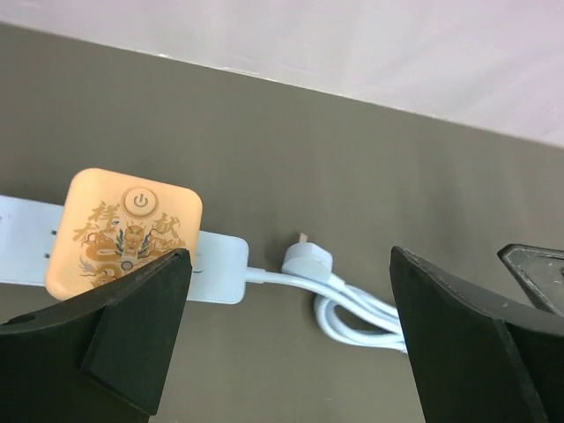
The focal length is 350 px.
Measured across, the plug comes to 35 mm.
The distance between the lens and the plug is 248 mm.
